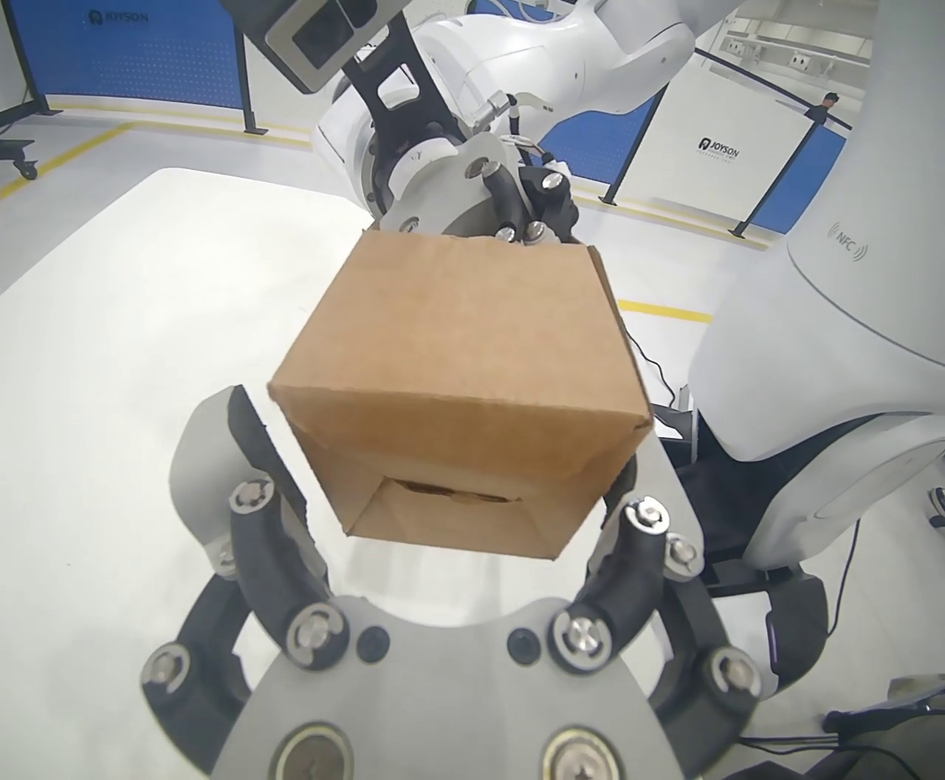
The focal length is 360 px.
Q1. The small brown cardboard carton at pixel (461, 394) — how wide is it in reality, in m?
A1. About 0.085 m across.

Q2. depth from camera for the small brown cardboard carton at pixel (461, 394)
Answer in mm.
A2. Close to 79 mm.

